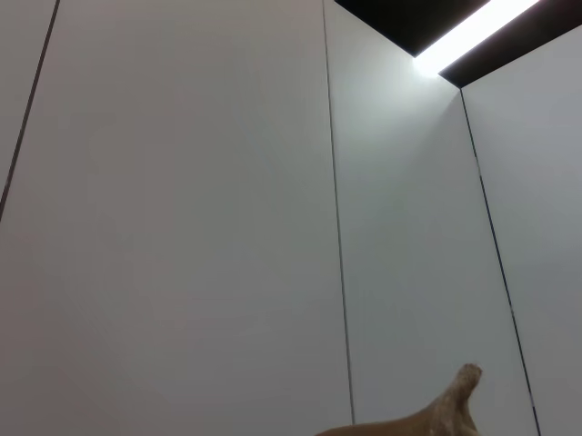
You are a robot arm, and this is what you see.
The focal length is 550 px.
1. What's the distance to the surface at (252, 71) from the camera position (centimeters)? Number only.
71.1
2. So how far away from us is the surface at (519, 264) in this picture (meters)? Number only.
0.992
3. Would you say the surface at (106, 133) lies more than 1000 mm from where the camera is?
No
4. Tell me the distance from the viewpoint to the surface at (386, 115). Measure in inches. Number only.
36.0
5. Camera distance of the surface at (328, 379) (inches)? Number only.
25.0
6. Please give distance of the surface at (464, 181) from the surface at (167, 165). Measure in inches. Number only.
25.5
